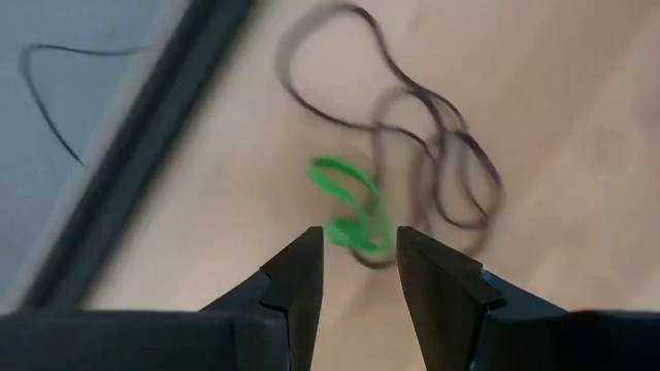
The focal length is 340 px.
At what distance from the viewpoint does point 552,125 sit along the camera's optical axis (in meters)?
0.164

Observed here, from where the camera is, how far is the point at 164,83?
136 millimetres

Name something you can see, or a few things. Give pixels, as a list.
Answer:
- green band (353,233)

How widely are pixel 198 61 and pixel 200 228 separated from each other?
0.246 feet

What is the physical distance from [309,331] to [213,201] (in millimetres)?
96

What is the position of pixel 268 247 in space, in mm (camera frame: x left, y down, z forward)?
(31, 29, 163)

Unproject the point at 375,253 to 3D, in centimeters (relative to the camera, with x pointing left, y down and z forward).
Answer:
(-2.2, 3.2, 16.8)

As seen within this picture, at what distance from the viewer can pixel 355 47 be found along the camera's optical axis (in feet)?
0.490

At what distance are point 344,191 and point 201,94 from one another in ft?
0.255

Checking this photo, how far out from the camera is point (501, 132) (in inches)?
6.41

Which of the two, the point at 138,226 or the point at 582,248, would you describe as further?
the point at 582,248

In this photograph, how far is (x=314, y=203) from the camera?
16.1 centimetres

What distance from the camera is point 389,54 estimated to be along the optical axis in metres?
0.151

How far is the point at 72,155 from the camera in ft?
0.461

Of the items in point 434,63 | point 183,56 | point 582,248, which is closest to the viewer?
point 183,56

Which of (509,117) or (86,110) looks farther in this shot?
(509,117)

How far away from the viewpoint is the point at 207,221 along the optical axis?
0.158 m

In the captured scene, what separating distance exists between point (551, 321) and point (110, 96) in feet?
0.534
